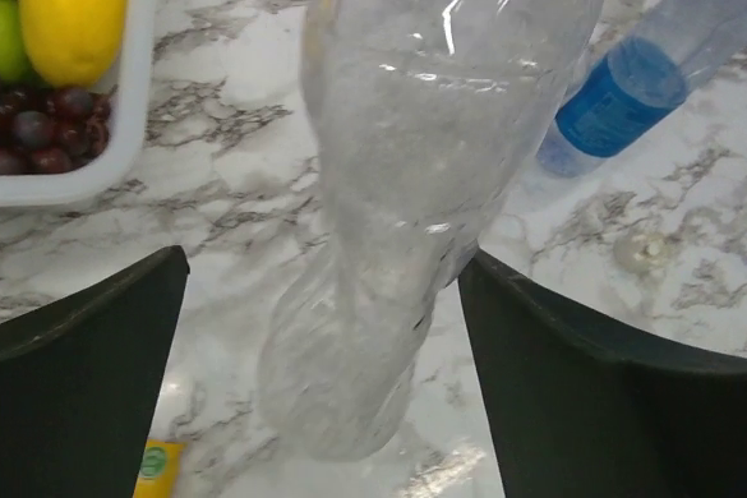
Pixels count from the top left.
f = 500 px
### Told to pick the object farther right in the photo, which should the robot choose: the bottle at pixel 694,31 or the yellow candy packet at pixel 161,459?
the bottle

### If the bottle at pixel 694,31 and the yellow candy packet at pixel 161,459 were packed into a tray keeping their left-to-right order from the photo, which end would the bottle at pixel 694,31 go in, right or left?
right

